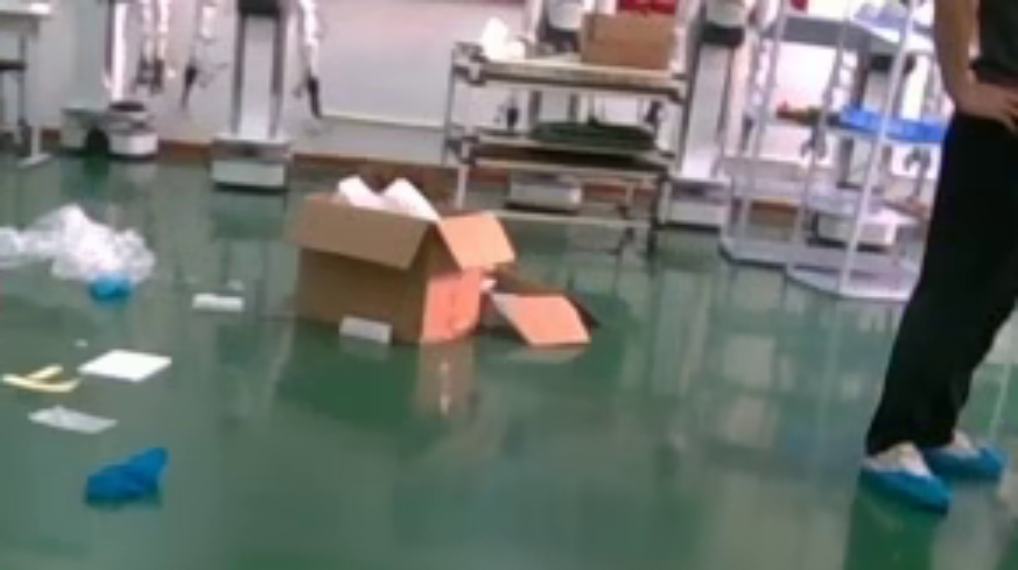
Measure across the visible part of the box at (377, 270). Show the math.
Physical size ≈ 58.9 cm
Edges: (302, 262), (482, 282)
Size in pixels = √((482 - 302)² + (282 - 262)²) = 181 px
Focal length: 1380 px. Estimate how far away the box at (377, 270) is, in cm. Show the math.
Distance = focal length × physical size / size in pixels = 1380 × 58.9 / 181 = 449.1 cm
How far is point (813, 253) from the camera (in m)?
5.918
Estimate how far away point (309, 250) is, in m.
4.449
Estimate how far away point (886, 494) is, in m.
3.426
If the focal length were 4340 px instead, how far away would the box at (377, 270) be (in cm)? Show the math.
Distance = focal length × physical size / size in pixels = 4340 × 58.9 / 181 = 1412.3 cm
